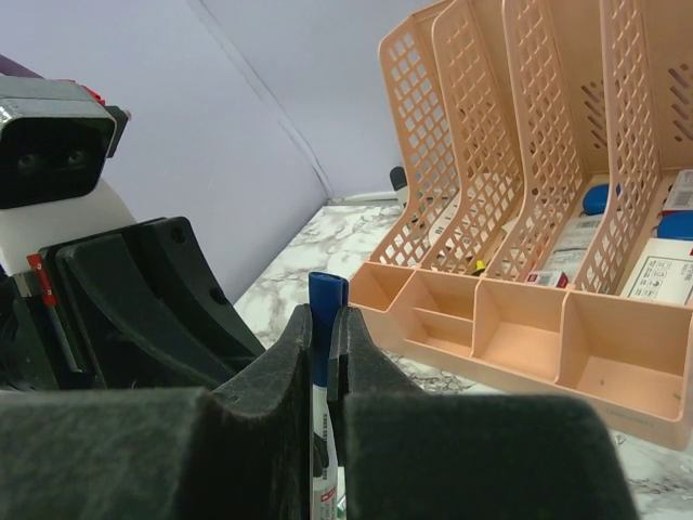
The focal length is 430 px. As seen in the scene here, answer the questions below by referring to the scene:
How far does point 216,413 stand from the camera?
0.115 ft

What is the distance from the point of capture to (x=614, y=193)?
385mm

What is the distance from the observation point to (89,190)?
18.1 centimetres

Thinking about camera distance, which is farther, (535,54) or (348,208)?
(348,208)

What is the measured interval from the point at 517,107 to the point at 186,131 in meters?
0.56

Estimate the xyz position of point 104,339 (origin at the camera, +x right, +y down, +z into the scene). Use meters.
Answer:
(-0.092, 0.029, 0.160)

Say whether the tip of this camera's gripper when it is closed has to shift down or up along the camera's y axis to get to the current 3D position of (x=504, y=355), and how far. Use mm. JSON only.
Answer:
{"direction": "down", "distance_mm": 71}

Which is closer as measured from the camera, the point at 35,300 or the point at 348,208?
the point at 35,300

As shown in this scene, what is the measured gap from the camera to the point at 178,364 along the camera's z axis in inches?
6.15

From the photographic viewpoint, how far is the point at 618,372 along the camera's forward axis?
36.0 cm

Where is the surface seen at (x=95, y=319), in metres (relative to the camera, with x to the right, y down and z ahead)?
(-0.094, 0.021, 0.158)

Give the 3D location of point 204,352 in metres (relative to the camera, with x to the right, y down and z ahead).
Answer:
(-0.056, 0.035, 0.164)

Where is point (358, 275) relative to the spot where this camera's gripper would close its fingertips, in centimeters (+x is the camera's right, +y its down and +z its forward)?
(1.9, -0.2, 36.5)

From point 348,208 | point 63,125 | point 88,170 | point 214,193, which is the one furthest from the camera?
point 348,208

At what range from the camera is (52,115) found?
0.467 ft

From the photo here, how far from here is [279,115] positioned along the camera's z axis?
84.5cm

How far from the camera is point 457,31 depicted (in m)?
0.47

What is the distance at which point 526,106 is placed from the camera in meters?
0.42

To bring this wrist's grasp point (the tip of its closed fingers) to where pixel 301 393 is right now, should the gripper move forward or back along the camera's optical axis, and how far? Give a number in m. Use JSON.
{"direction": "back", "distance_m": 0.074}

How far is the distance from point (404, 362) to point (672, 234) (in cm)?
29.7

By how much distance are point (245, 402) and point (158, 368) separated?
0.12 m

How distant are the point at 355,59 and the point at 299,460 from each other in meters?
0.67

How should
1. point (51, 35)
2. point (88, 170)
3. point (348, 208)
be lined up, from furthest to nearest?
1. point (348, 208)
2. point (51, 35)
3. point (88, 170)

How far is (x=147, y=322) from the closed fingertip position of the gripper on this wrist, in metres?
0.07

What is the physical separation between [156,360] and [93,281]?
0.128 ft

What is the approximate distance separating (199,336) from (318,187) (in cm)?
78.8

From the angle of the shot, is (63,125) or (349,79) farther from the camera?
(349,79)
